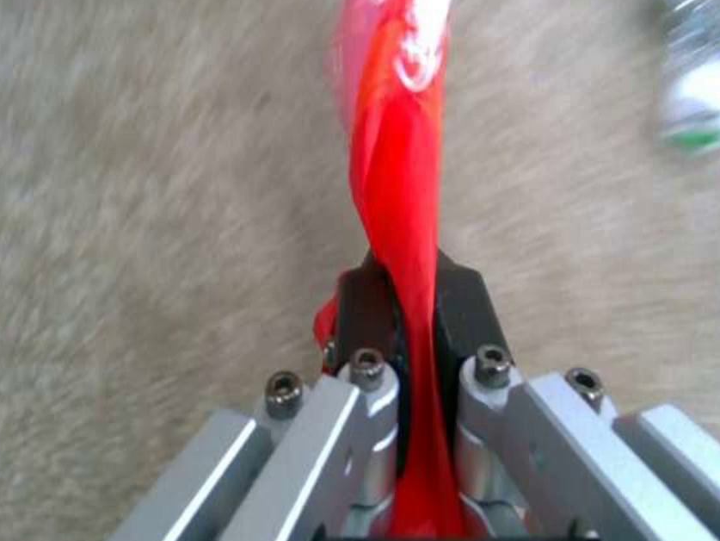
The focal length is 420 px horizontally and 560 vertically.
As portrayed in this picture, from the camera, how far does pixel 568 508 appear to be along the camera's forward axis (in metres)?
0.07

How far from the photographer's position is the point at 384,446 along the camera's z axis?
91 mm

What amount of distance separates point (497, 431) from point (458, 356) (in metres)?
0.02

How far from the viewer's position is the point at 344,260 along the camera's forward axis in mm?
202

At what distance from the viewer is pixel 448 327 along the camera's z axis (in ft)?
0.35

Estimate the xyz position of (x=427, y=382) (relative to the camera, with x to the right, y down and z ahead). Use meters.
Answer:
(0.017, 0.022, 0.108)

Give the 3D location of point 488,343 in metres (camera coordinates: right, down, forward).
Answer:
(0.031, 0.013, 0.102)

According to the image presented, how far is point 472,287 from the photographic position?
118 millimetres

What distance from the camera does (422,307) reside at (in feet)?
0.36

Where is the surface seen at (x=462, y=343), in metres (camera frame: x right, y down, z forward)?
(0.025, 0.013, 0.102)

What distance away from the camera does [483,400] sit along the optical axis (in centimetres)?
8.9

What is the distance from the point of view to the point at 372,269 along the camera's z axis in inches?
4.92

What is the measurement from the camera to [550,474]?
0.07 m

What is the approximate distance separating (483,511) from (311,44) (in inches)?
9.08

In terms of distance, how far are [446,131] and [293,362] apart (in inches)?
5.38
